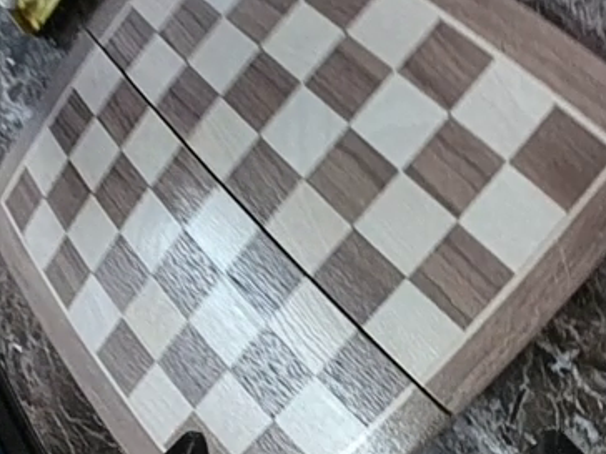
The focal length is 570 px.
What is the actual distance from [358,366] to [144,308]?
0.11 m

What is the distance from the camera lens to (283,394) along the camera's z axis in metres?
0.24

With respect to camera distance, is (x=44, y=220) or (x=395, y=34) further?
(x=44, y=220)

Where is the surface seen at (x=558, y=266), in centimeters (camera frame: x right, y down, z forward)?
(9.4, 1.6, 19.6)

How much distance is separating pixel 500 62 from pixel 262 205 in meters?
0.12

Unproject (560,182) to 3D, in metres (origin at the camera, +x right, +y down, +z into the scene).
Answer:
(0.096, -0.016, 0.198)

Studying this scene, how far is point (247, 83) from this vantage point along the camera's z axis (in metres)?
0.26

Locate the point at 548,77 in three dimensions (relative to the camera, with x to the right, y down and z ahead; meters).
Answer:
(0.095, -0.058, 0.202)

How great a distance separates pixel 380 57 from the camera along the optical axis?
232mm

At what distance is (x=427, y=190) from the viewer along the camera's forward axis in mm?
220

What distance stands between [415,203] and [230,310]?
9.5 centimetres

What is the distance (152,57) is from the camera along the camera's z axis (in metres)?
0.29

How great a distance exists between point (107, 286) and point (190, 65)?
0.397 ft

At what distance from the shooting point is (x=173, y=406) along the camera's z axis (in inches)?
10.39

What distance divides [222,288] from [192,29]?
0.430ft

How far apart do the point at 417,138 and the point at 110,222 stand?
16.4cm

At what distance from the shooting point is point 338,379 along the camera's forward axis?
229 mm

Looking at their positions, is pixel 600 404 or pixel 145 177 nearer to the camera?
pixel 600 404

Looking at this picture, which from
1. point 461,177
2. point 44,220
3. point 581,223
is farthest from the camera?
point 44,220

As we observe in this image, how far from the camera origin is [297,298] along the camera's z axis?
24.0 cm

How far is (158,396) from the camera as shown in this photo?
26.8cm

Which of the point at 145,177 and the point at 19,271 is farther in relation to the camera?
the point at 19,271

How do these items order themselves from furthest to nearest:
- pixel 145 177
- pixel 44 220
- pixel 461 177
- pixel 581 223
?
pixel 44 220 → pixel 145 177 → pixel 461 177 → pixel 581 223
